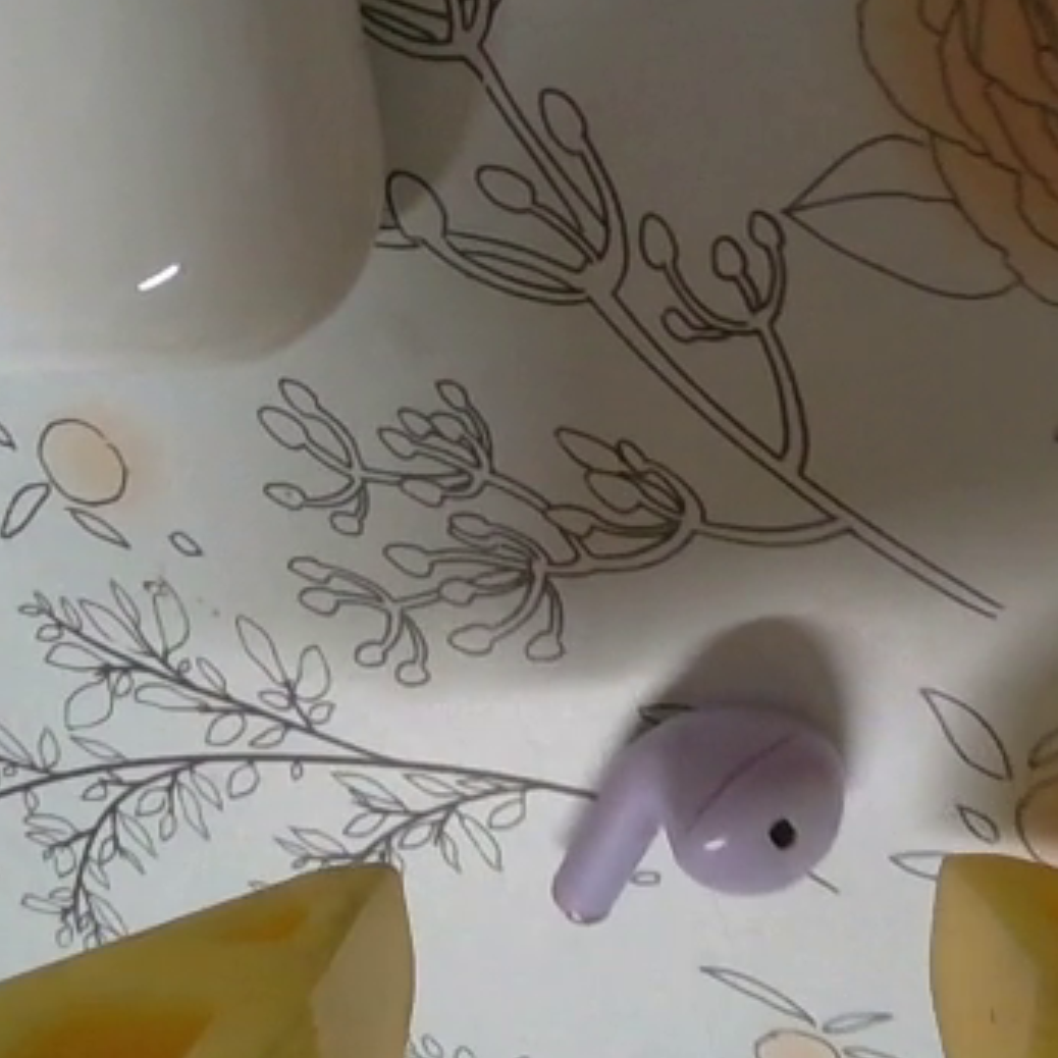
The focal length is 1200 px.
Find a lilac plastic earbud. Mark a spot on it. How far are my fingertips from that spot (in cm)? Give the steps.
Where the fingertips would meet: at (672, 912), depth ≈ 9.3 cm
Lilac plastic earbud: at (741, 781), depth ≈ 9.9 cm
Forward = object depth - fingertip depth = 9.9 - 9.3 = 0.6 cm
Right of the fingertips ≈ 0.6 cm
Down from the fingertips ≈ -0.9 cm
Total distance = √(forward² + right² + down²) = √(0.6² + 0.6² + (-0.9)²) = 1.2 cm
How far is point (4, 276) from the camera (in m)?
0.079
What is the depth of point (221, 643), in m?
0.114
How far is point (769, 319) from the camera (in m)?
0.087
